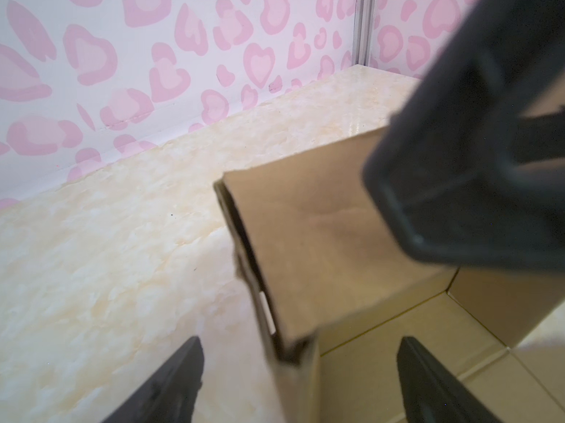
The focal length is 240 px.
**depth from camera for the spot at pixel x=428, y=41
In millimetres, please. A rough figure will do. Leave out the unit.**
502

**I'm trying to figure out if the spot at pixel x=245, y=142 or the spot at pixel x=174, y=242 is closer to the camera. Which?**
spot at pixel x=174, y=242

**How much distance lies between the spot at pixel x=78, y=270 and the spot at pixel x=174, y=242, point to point, in millimetres? A rough figure will do. Leave out the unit.**
91

**Please identify which of the spot at pixel x=28, y=255 and the spot at pixel x=369, y=366 is nearest the camera.**
spot at pixel x=369, y=366

**Say the depth of the spot at pixel x=97, y=300. In millimetres, please. A rough figure will do. Leave out the unit.**
229

**Can you tell how far the spot at pixel x=78, y=270 is from the camera, in millimetres? A rough figure will do. Leave out the unit.**
255

